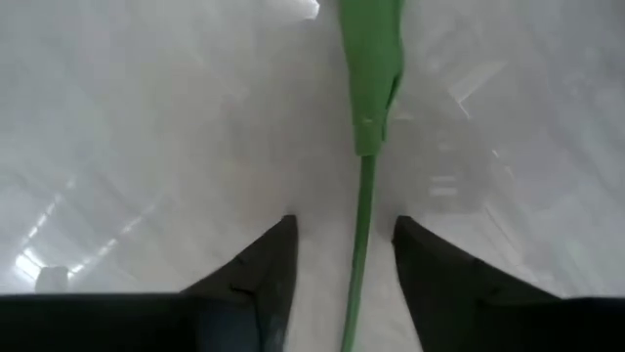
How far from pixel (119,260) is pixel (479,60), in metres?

0.143m

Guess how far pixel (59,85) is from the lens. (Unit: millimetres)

98mm

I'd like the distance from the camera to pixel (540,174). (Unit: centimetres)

10.9cm

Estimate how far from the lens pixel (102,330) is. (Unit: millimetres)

35mm

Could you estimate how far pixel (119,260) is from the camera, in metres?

0.117m

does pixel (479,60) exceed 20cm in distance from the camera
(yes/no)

no

